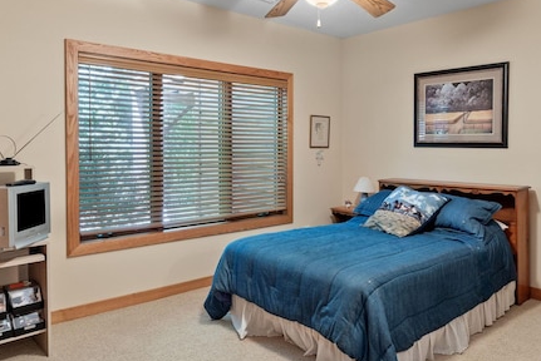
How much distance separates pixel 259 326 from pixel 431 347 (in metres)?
1.12

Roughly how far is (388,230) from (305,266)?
3.38 feet

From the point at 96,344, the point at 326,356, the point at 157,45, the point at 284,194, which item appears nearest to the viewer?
the point at 326,356

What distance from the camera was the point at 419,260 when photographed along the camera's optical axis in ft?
8.36

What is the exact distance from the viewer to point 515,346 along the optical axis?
266 cm

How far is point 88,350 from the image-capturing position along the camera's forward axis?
2866 millimetres

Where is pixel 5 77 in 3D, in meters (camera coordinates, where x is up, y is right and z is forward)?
(0.70, -1.78, 3.10)

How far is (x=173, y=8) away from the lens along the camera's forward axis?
3791 mm

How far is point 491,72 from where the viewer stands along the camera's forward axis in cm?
370

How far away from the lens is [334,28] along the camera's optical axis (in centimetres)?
459

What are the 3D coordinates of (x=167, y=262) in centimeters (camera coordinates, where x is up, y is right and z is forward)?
(-72, -89, 389)

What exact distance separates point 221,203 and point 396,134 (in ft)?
6.43

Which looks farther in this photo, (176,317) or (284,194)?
(284,194)

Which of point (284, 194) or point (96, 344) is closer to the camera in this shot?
point (96, 344)

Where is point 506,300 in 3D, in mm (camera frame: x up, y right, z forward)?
(-926, 1823, 3193)

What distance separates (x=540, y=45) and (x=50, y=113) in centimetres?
386

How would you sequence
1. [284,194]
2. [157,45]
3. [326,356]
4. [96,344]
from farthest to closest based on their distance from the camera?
[284,194], [157,45], [96,344], [326,356]

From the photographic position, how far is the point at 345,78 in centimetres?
505

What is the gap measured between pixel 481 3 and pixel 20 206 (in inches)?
151

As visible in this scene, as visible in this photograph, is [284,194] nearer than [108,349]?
No

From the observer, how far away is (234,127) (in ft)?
14.0

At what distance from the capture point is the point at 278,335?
2.95 m

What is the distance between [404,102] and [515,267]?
1962 millimetres
